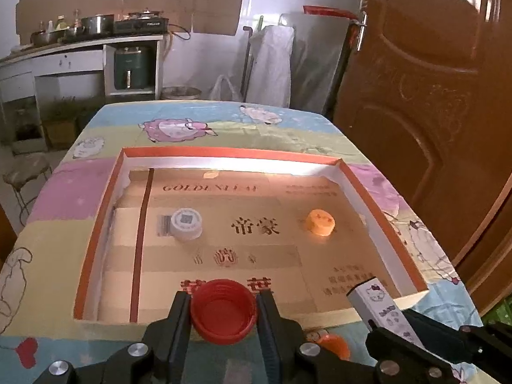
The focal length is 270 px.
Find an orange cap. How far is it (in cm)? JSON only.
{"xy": [319, 222], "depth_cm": 26.6}
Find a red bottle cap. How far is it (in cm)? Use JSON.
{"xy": [223, 311], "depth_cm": 11.6}
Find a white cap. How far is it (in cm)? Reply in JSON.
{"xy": [186, 224], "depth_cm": 24.0}
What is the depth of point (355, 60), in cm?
83.2
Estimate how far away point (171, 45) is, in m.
1.560
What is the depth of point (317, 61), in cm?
126.0
